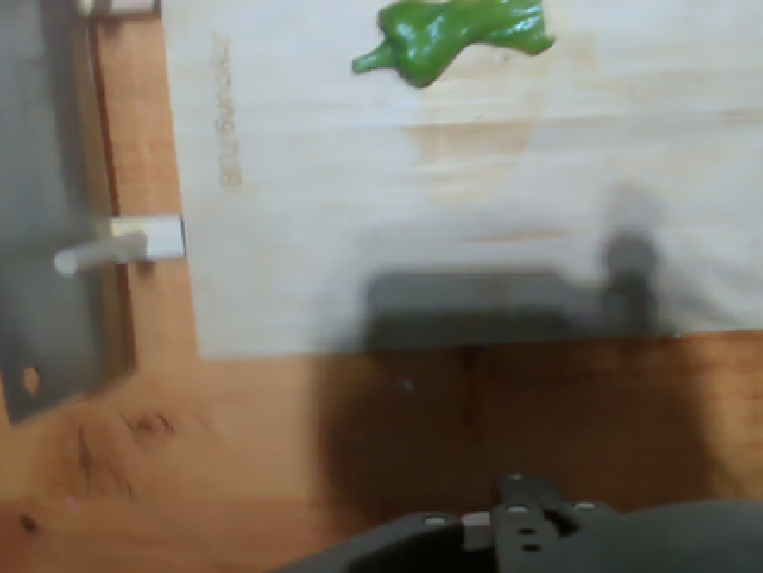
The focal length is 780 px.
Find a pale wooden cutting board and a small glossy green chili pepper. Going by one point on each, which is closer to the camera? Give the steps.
Pale wooden cutting board: pixel (582, 192), depth ≈ 39.2 cm
Small glossy green chili pepper: pixel (430, 28), depth ≈ 35.6 cm
Comparison: 35.6 < 39.2
Closer: small glossy green chili pepper
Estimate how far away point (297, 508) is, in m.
0.44
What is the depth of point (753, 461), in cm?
43.5
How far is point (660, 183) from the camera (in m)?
0.39
